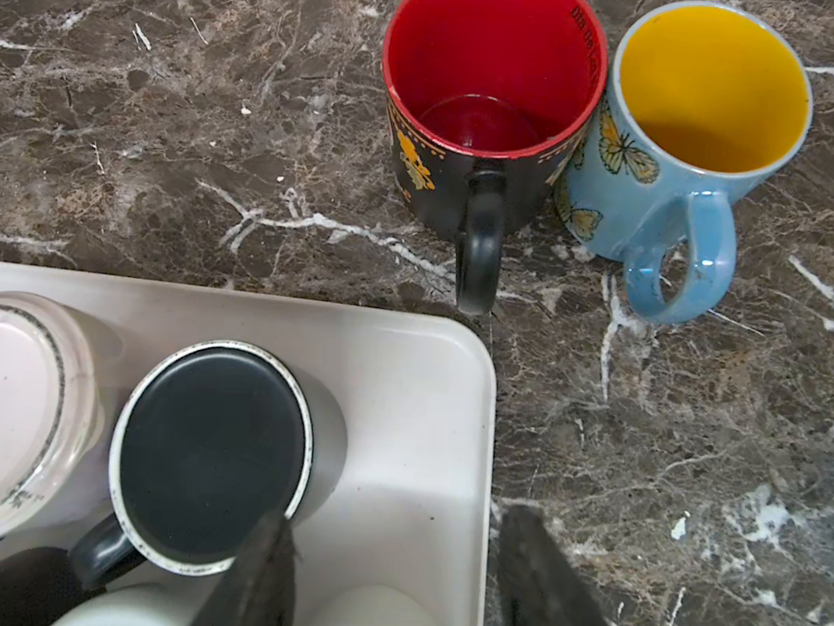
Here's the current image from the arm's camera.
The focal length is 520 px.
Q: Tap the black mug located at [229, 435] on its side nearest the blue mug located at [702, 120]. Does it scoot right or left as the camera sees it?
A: Left
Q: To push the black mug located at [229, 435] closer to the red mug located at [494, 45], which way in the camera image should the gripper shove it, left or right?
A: Right
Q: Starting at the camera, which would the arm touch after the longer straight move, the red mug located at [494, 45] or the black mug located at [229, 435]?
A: The red mug
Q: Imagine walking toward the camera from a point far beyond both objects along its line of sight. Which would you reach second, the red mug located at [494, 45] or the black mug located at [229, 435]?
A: The black mug
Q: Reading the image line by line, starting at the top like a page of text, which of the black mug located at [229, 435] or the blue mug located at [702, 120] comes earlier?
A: The blue mug
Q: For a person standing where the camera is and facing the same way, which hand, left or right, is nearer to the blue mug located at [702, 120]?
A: Right
